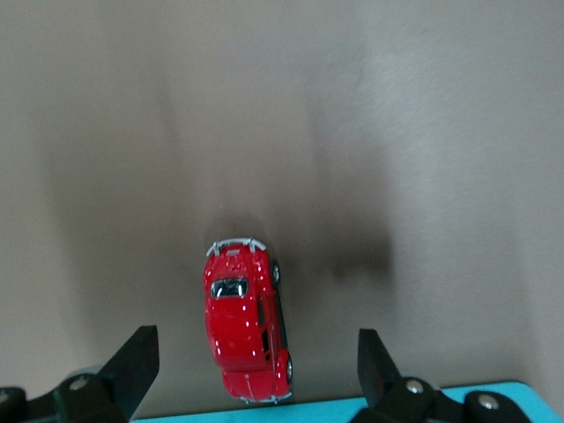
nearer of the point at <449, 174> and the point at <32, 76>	The point at <449, 174>
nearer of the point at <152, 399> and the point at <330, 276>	The point at <330, 276>
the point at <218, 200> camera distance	228 mm
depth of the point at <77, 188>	246 mm
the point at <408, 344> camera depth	221 mm
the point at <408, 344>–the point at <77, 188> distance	255 mm
